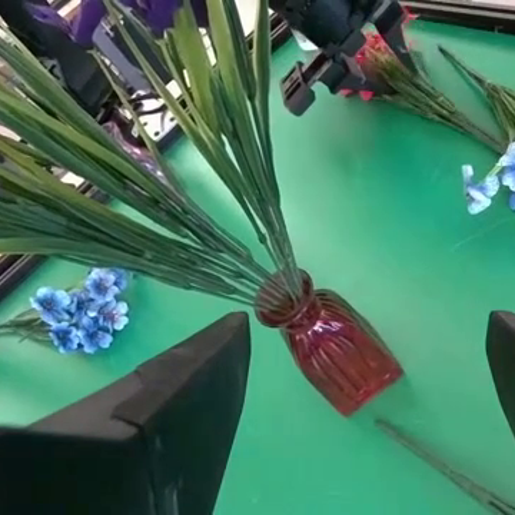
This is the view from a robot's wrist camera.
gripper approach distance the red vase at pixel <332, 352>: 0.144 m
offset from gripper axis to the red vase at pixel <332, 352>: left 0.008 m / down 0.097 m
